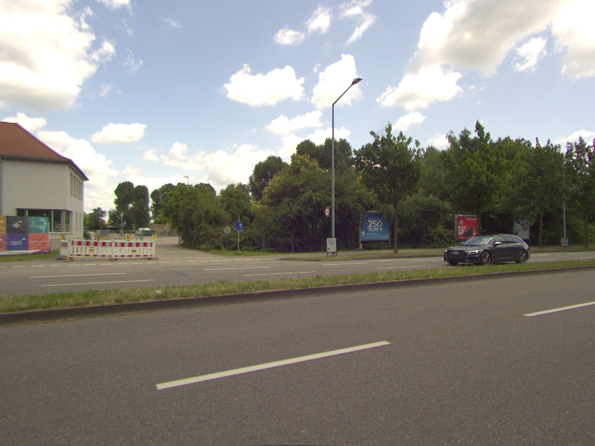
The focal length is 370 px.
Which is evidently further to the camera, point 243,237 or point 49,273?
point 243,237

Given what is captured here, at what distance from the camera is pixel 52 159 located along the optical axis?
34528mm

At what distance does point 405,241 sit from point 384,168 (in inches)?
584

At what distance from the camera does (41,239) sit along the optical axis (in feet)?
85.5

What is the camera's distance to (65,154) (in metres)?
35.0

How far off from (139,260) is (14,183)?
24.4 m

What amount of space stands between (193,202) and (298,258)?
22.4 meters

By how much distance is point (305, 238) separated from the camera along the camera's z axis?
110 ft

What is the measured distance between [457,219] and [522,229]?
12312 mm

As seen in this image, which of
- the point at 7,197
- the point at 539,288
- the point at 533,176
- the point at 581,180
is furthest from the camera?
the point at 581,180

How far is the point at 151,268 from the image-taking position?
557 inches

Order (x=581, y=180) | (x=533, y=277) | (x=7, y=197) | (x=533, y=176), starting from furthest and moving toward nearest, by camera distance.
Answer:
(x=581, y=180) > (x=533, y=176) > (x=7, y=197) > (x=533, y=277)

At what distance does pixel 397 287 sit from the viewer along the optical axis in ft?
28.0

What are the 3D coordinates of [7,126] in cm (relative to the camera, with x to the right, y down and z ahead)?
(-2974, -946, 3717)

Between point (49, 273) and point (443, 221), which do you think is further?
point (443, 221)

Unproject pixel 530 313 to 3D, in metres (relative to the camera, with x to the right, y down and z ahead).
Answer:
(4.03, 1.50, 6.38)

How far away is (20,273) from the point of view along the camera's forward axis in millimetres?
12236

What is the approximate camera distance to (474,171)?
94.8 feet

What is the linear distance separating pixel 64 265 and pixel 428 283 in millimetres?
14090

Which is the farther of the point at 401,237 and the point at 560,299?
the point at 401,237

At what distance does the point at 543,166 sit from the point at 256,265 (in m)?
34.0

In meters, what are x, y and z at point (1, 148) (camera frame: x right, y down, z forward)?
(-27.33, -6.62, 33.47)

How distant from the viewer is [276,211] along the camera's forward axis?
104 feet
